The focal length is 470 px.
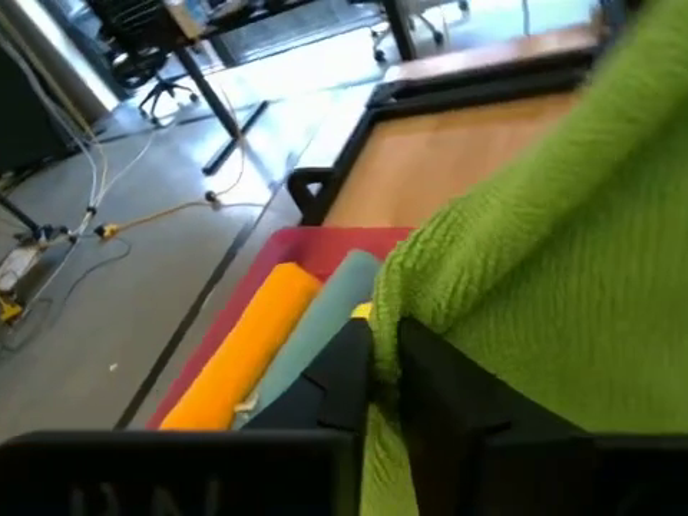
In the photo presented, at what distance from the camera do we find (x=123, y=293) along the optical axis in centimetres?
237.7

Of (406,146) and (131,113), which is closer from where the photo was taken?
(406,146)

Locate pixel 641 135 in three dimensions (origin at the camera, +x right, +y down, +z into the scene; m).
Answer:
(0.067, -0.028, 0.103)

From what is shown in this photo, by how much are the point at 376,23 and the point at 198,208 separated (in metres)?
1.868

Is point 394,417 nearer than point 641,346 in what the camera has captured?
Yes

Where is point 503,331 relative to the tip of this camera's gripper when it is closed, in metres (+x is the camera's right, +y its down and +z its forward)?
(0.030, -0.001, 0.007)

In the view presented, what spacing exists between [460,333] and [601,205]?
46mm

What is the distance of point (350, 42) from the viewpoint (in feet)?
11.187

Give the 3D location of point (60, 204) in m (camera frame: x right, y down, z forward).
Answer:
(-2.233, -0.423, 3.633)

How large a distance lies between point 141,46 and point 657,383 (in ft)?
8.727

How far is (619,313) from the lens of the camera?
11.8 centimetres

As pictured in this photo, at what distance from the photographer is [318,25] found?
3.540m

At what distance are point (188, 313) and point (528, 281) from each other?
2078 millimetres

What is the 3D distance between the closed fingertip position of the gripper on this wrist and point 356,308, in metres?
0.315

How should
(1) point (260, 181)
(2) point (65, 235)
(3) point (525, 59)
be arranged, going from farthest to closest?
(2) point (65, 235) → (1) point (260, 181) → (3) point (525, 59)

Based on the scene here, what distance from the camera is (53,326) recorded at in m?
2.433

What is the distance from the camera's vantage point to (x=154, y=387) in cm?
180.0

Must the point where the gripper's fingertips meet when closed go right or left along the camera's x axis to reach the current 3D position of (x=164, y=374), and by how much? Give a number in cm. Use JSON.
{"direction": "left", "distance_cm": 72.4}

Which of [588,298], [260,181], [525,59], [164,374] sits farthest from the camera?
[260,181]

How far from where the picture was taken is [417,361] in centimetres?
8.2

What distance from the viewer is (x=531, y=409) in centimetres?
6.4

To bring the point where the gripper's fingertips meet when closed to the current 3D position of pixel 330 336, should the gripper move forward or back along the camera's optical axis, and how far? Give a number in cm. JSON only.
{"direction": "forward", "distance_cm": 30.7}

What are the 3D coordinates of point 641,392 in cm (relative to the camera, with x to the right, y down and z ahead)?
(7.9, 3.6, 12.2)

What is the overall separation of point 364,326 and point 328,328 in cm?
32.5

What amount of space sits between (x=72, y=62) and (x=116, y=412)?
3790mm

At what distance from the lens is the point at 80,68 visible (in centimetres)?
431.3

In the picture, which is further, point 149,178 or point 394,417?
point 149,178
